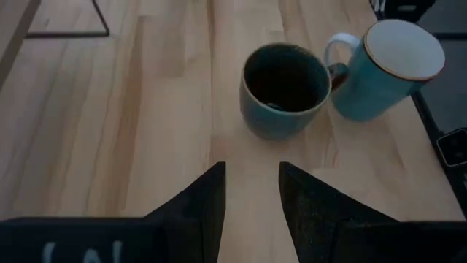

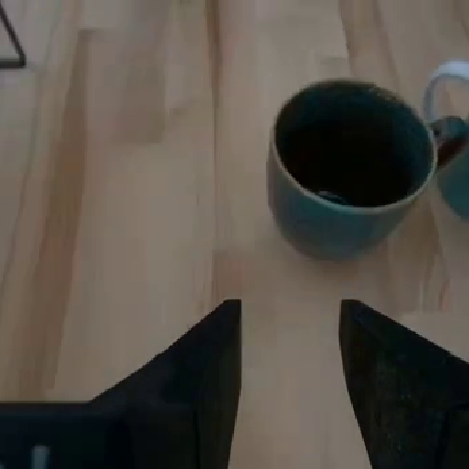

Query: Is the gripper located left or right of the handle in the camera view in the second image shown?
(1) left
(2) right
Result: (1) left
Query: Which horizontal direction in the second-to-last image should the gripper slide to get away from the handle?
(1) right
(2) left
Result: (2) left
